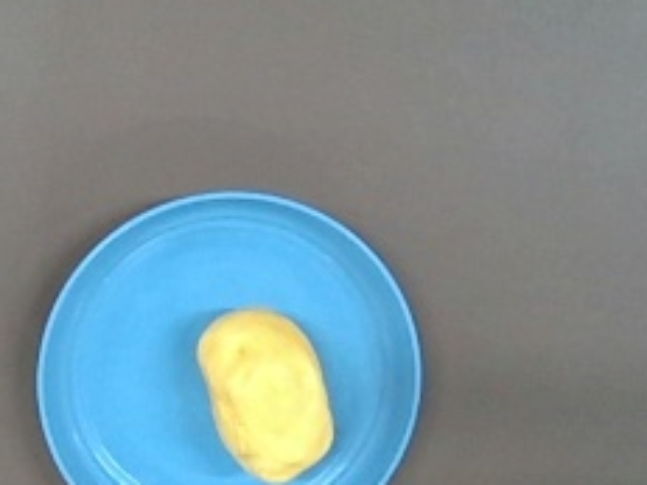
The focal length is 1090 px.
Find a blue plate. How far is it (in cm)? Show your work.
Position in the image: (124, 393)
Edge pixels: (37, 378), (418, 378)
Size in the image = 418 - 37 = 381 px
Physical size ≈ 19.8 cm
Distance from the camera = focal length · physical size / size in the image = 1090 · 19.8 / 381 = 56.6 cm
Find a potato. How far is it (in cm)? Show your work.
Position in the image: (261, 365)
Edge pixels: (244, 308), (291, 478)
Size in the image = √((291 - 244)² + (478 - 308)²) = 176 px
Physical size ≈ 8.8 cm
Distance from the camera = focal length · physical size / size in the image = 1090 · 8.8 / 176 = 54.5 cm
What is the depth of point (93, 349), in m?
0.57
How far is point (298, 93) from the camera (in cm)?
55.6
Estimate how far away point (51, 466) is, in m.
0.59
